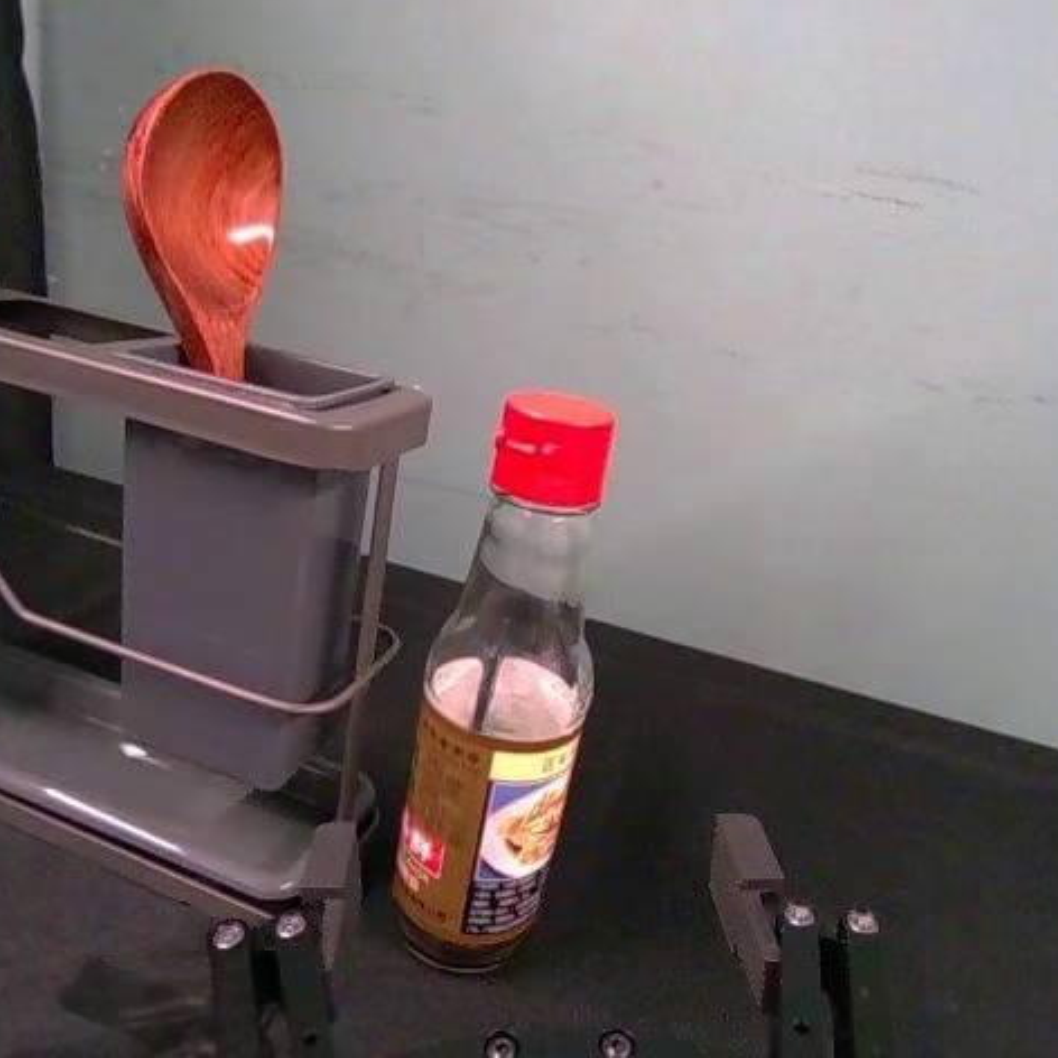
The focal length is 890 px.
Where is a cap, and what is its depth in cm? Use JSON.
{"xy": [554, 435], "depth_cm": 20.9}
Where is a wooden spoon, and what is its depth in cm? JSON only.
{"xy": [205, 155], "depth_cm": 25.3}
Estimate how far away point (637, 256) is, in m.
0.730
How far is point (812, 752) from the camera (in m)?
0.413
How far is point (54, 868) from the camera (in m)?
0.276
